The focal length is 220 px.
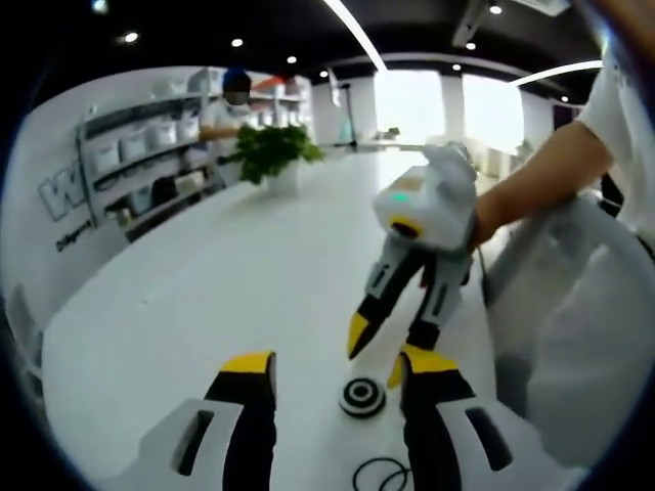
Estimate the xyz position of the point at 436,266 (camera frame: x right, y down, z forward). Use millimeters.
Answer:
(88, 13, 171)

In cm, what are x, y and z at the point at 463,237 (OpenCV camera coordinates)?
(9.6, -1.0, 14.1)

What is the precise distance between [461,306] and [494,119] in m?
5.412

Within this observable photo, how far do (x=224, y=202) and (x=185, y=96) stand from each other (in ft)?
5.761

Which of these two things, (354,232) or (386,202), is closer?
(386,202)

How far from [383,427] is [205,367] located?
0.698 feet

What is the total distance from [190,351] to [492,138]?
5630 mm

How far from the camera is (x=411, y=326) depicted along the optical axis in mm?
169

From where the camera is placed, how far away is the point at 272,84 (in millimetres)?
2807

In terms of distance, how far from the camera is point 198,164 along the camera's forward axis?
2237mm

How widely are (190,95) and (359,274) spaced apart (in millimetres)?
2492

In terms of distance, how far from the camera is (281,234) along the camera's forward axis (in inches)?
19.74

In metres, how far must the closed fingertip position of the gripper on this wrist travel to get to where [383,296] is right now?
0.094

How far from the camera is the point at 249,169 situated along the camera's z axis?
720 mm

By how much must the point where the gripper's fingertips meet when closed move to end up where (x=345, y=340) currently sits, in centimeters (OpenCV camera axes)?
(1.0, 4.4, 12.2)

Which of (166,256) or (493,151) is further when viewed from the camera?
(493,151)

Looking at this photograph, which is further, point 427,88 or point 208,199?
point 427,88

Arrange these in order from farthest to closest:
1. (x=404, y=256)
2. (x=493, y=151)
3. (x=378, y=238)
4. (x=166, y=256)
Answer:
1. (x=493, y=151)
2. (x=166, y=256)
3. (x=378, y=238)
4. (x=404, y=256)

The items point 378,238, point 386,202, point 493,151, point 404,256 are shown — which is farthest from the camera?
point 493,151

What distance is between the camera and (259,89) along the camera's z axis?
2.793 metres

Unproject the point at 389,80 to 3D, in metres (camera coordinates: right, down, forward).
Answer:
(1.250, -3.836, 3.643)

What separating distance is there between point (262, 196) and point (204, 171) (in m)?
2.175

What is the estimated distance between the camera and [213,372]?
0.201m

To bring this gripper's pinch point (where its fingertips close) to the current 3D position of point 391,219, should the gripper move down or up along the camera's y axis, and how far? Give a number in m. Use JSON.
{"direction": "up", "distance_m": 0.081}

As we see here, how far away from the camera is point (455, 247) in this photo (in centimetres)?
14.5

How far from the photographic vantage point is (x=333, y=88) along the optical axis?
1587 millimetres

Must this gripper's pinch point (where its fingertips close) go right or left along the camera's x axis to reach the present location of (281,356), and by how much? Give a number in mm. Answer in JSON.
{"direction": "left", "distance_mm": 63}
